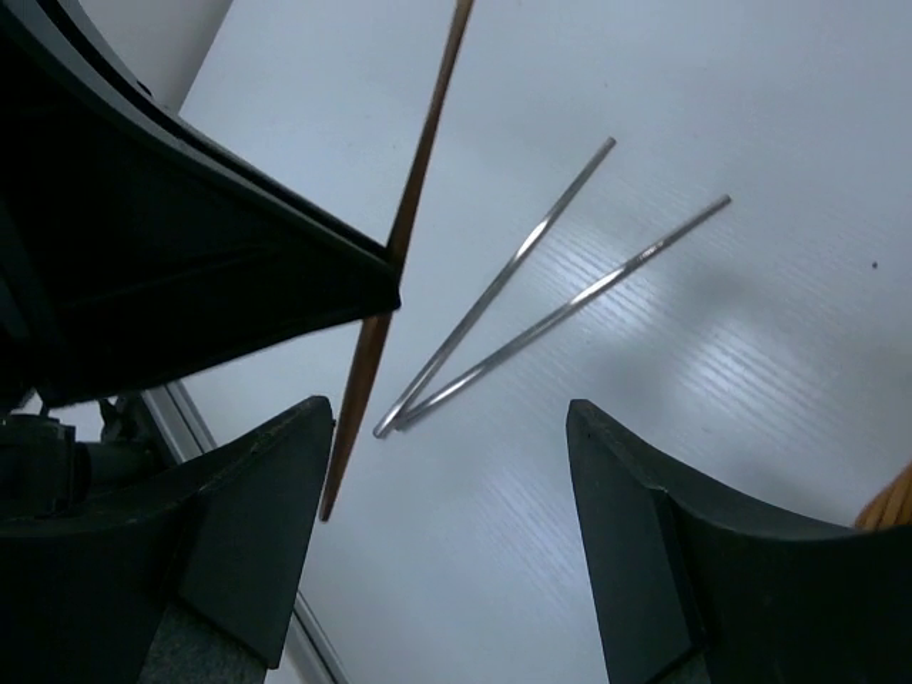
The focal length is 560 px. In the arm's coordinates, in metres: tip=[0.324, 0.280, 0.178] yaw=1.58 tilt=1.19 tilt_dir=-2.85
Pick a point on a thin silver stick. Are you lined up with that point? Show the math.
Thin silver stick: at (549, 220)
Spot straight below the gripper: (639, 437)
Error right in the image ≈ -0.043 m
Error up in the image ≈ 0.124 m
Image right, in the arm's axes = (cos(yaw), sin(yaw)) = (cos(1.58), sin(1.58)) = (-0.009, 1.000)
Image up, in the arm's axes = (-sin(yaw), cos(yaw)) = (-1.000, -0.009)
Move = error right × image right + error up × image up = -0.043 × (-0.009, 1.000) + 0.124 × (-1.000, -0.009) = (-0.124, -0.044) m
Goal = tip + move = (0.324, 0.280) + (-0.124, -0.044) = (0.200, 0.236) m
Distance to move = √((-0.124)² + (-0.044)²) = 0.132 m
Lined up (within 0.02 m)? 0.132 ≥ 0.02, so no
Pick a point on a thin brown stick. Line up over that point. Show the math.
Thin brown stick: at (375, 328)
Spot straight below the gripper: (639, 437)
Error right in the image ≈ -0.025 m
Error up in the image ≈ 0.025 m
Image right, in the arm's axes = (cos(yaw), sin(yaw)) = (cos(1.58), sin(1.58)) = (-0.009, 1.000)
Image up, in the arm's axes = (-sin(yaw), cos(yaw)) = (-1.000, -0.009)
Move = error right × image right + error up × image up = -0.025 × (-0.009, 1.000) + 0.025 × (-1.000, -0.009) = (-0.025, -0.025) m
Goal = tip + move = (0.324, 0.280) + (-0.025, -0.025) = (0.299, 0.255) m
Distance to move = √((-0.025)² + (-0.025)²) = 0.035 m
Lined up before moving (within 0.02 m)? 0.035 ≥ 0.02, so no
